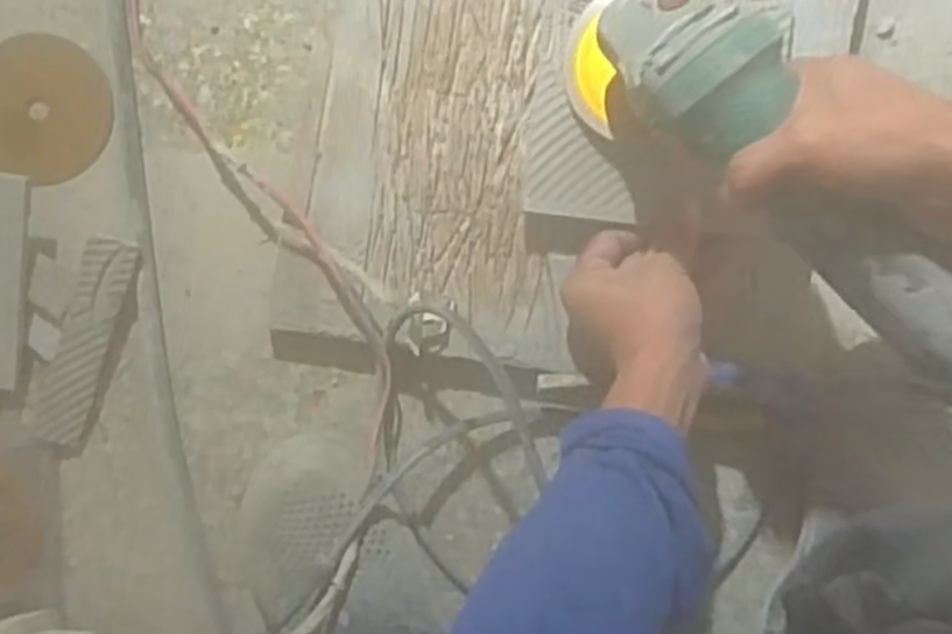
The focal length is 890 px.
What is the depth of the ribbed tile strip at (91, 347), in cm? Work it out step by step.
Opposite edges: (126, 241), (51, 451)
Actual size ≈ 15.1 cm
Size in pixels = √((126 − 51)² + (451 − 241)²) = 223 px
Depth = focal length × actual size / size in pixels = 890 × 15.1 / 223 = 60.3 cm
